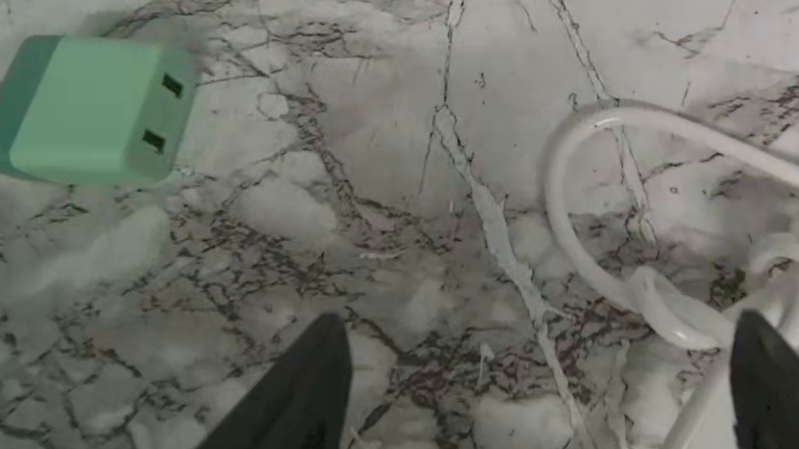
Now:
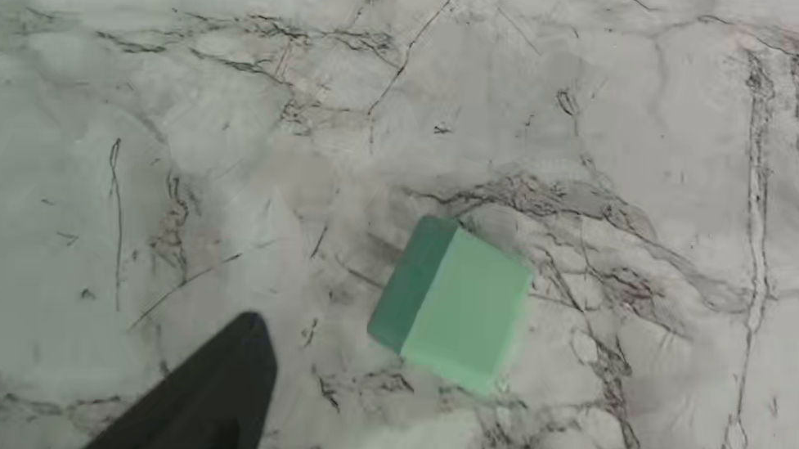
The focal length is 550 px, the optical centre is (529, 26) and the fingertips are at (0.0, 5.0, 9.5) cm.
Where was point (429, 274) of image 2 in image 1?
[32, 86]
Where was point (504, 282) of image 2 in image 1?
[126, 62]
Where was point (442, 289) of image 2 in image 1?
[47, 93]
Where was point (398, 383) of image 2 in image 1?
[69, 211]
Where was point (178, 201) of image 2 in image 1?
out of view
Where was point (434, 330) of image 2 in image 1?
[43, 131]
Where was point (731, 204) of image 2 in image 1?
out of view
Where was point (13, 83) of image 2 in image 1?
out of view
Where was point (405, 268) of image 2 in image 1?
[4, 91]
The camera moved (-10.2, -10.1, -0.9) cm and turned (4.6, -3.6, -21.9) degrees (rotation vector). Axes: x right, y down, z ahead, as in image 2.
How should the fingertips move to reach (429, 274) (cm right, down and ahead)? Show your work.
Match in image 1: (32, 86)
Lens distortion: small
Corrected for the turn = (32, 86) rotated by (-4.6, 3.6, 21.9) degrees = (96, -49)
Disparity in x = 96 - 429 = -333 px
Pixels from centre = 96 - 529 = -433 px
Depth = (focal length * move right - pixels from centre * move ahead) / disparity = (550 * (-10.2) - (-433) * (-0.9)) / (-333) = (-5610 - 389.7) / (-333) = -5999.7 / (-333) = 18.0 cm
Right of the camera ~ -3.3 cm
Down from the camera ~ 7.6 cm
From the fingertips = (right, down, depth) - fingertips = (-3.3, 7.6, 18.0) - (0.0, 5.0, 9.5) = (-3.3, 2.6, 8.5) cm
Between the fingers? no
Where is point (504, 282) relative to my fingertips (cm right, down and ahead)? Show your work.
Match in image 1: (126, 62)
Lens distortion: small
Corrected for the turn = (126, 62) rotated by (-4.6, 3.6, 21.9) degrees = (184, -37)
Disparity in x = 184 - 504 = -320 px
Pixels from centre = 184 - 529 = -345 px
Depth = (focal length * move right - pixels from centre * move ahead) / disparity = (550 * (-10.2) - (-345) * (-0.9)) / (-320) = (-5610 - 310.5) / (-320) = -5920.5 / (-320) = 18.5 cm
Right of the camera ~ -0.9 cm
Down from the camera ~ 8.1 cm
From the fingertips = (right, down, depth) - fingertips = (-0.9, 8.1, 18.5) - (0.0, 5.0, 9.5) = (-0.9, 3.1, 9.0) cm
Between the fingers? no
